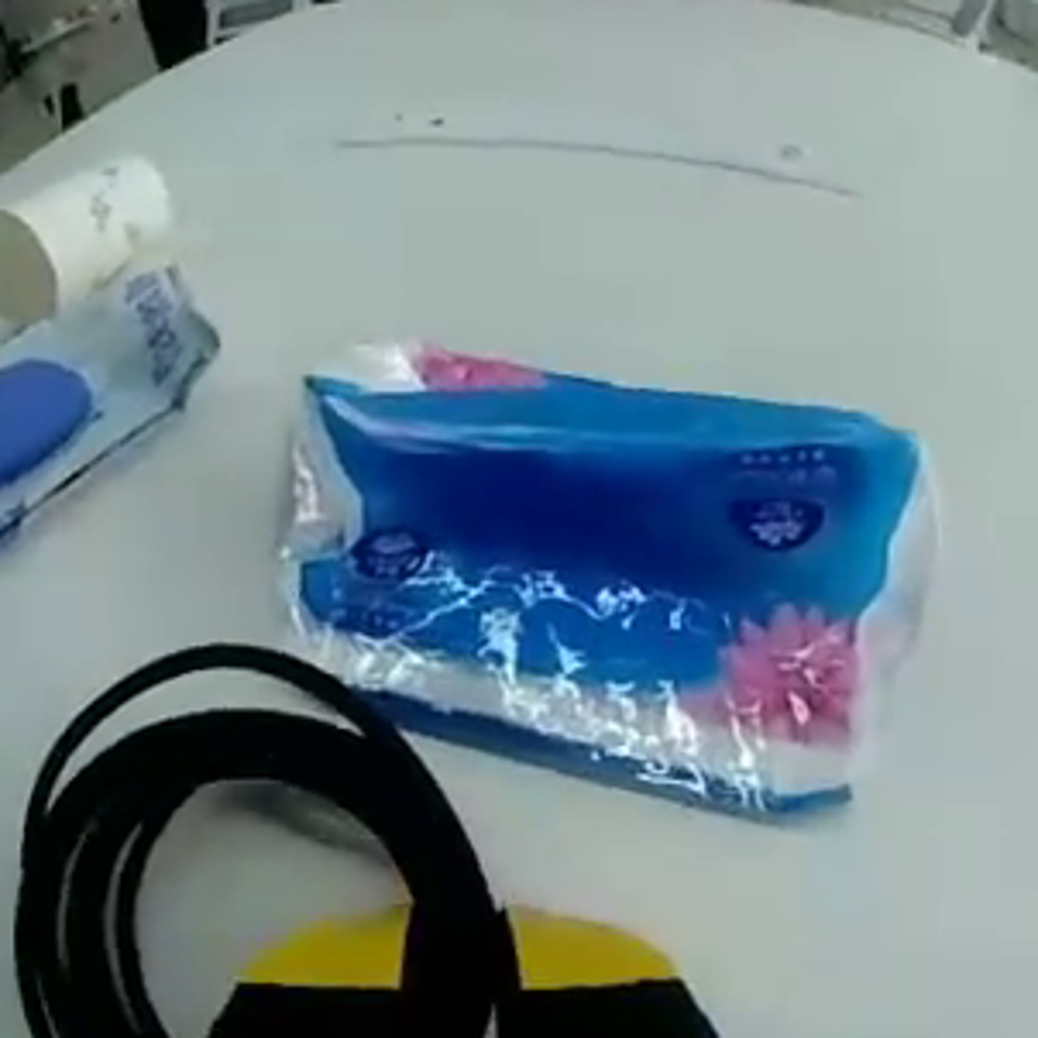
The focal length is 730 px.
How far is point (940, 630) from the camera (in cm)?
14.3
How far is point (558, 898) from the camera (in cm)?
12.8
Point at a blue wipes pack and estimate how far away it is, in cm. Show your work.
Location: (647, 586)
Endpoints: (573, 769), (631, 388)
Size in pixels = √((631 − 573)² + (769 − 388)²) = 385 px
Real size ≈ 7.7 cm
Depth = focal length × real size ÷ size in pixels = 730 × 7.7 ÷ 385 = 14.6 cm
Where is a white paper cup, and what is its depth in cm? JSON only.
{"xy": [46, 249], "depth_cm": 23.9}
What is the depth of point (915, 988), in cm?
10.3
